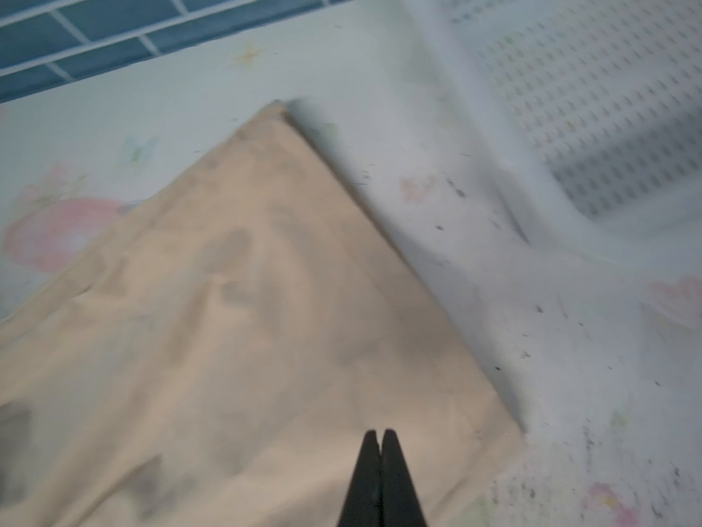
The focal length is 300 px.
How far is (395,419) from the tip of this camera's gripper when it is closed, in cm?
12.0

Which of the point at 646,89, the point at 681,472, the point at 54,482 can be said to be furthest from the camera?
the point at 54,482

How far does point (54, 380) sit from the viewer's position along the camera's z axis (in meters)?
0.272

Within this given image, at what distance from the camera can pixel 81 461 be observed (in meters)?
0.245

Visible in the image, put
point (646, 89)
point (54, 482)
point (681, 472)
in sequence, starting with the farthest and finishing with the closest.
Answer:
1. point (54, 482)
2. point (646, 89)
3. point (681, 472)

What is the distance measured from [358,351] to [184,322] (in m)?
0.149

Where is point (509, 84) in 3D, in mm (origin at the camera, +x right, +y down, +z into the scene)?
(137, -143, 247)

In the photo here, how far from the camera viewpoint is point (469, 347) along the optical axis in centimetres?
20.1

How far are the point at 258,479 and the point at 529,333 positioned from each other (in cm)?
21.2

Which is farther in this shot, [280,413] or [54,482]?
[54,482]

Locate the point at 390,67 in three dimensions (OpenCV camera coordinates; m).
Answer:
(0.039, -0.173, 0.284)

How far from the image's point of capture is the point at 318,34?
0.316 metres

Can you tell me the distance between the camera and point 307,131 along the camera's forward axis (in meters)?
0.284

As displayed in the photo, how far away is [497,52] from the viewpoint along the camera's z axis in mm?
258

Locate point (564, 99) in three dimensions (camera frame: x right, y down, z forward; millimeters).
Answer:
(176, -125, 232)

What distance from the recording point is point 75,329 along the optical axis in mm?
281

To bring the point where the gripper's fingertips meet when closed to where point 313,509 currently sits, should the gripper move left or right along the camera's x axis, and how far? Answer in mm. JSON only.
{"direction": "left", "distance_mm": 32}

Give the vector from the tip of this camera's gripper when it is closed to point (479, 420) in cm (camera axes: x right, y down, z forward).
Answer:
(7.9, 4.4, 9.5)

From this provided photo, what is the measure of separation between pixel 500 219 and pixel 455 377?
11.6 cm

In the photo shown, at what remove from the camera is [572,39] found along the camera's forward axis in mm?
245

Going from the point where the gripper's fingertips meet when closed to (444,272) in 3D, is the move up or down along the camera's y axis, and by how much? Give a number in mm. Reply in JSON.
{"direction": "up", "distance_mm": 47}

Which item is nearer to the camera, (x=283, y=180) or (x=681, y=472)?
(x=681, y=472)

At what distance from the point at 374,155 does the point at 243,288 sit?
0.153 m

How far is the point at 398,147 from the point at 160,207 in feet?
0.750

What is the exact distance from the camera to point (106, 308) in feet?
0.916

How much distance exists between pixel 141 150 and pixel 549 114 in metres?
0.386

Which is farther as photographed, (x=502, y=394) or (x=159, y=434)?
(x=159, y=434)
